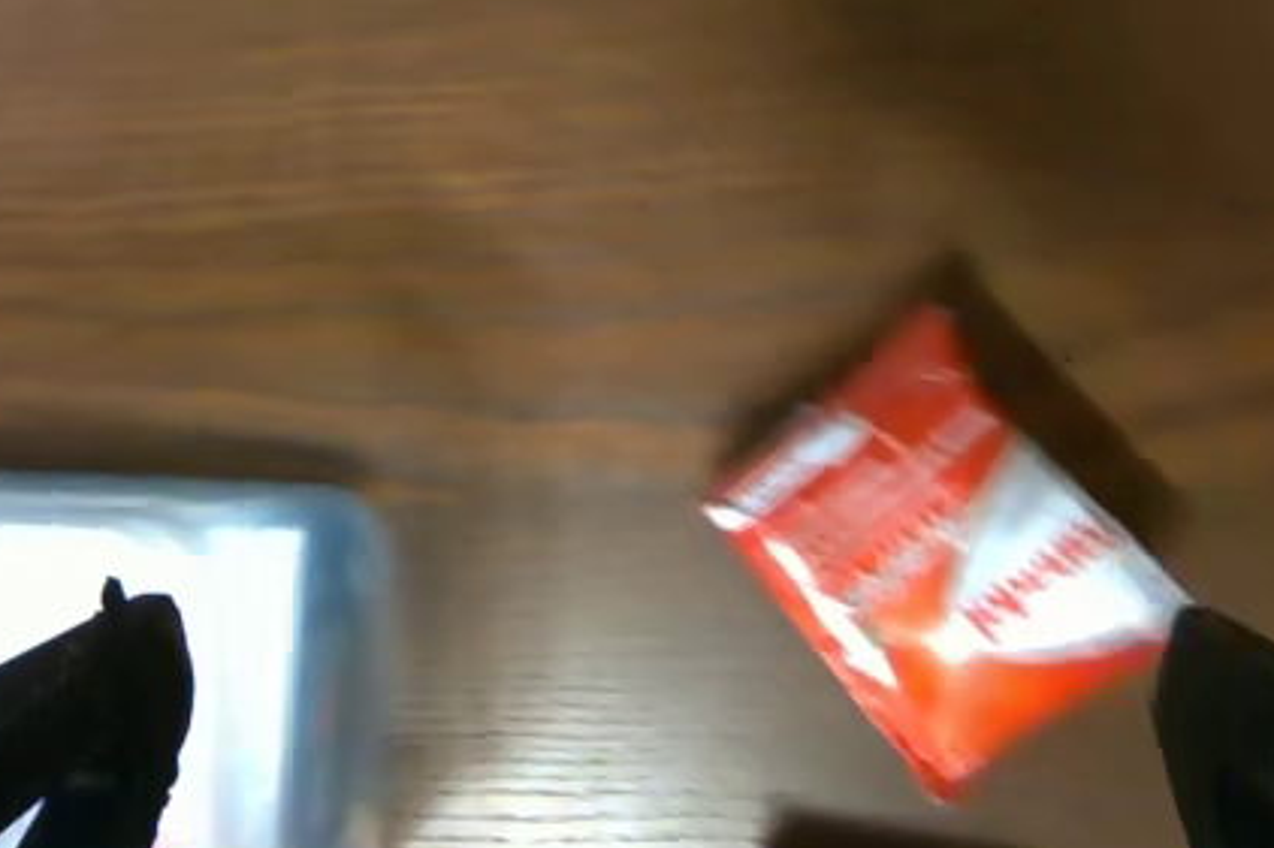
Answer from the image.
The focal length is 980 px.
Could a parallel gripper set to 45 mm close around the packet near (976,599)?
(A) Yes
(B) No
B
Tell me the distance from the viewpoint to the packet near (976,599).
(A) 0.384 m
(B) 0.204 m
B
